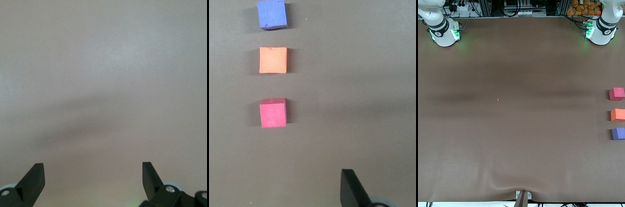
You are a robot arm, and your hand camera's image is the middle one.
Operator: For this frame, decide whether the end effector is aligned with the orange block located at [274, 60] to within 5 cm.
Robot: no
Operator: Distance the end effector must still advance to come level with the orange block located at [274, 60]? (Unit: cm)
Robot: 39.8
